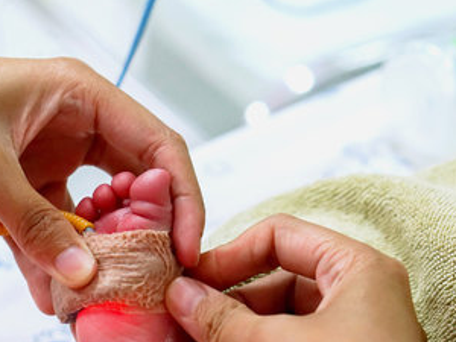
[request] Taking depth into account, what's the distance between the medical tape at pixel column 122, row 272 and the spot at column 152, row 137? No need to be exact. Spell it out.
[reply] Fifty millimetres
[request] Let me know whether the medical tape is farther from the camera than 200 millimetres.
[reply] Yes
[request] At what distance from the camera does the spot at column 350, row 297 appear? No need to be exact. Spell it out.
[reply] Three hundred twenty-two millimetres
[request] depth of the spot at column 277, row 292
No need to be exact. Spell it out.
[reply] Three hundred seventy millimetres
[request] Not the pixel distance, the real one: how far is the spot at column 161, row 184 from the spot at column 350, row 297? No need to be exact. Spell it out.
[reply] Sixty-five millimetres
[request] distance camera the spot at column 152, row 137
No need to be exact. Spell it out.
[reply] Three hundred seventy-eight millimetres
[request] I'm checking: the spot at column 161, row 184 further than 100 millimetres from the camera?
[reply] Yes
